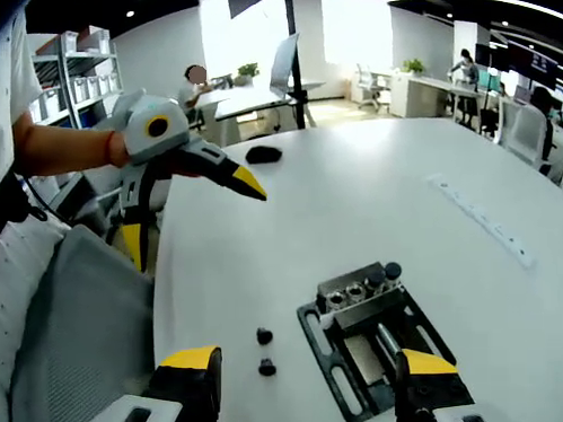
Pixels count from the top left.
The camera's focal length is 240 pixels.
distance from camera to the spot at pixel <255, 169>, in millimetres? 588
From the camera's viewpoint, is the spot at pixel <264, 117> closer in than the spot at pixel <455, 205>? no
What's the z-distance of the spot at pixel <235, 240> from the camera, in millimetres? 388
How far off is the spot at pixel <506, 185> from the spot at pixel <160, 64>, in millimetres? 4601
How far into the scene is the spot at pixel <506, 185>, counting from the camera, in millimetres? 439
